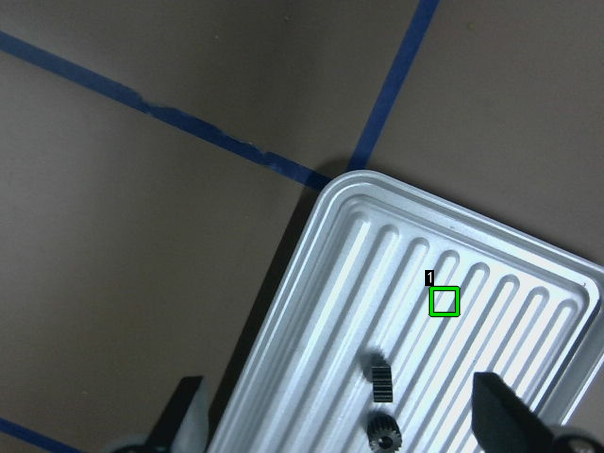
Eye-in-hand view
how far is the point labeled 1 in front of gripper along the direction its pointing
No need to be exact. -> 12 centimeters
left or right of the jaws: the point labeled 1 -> right
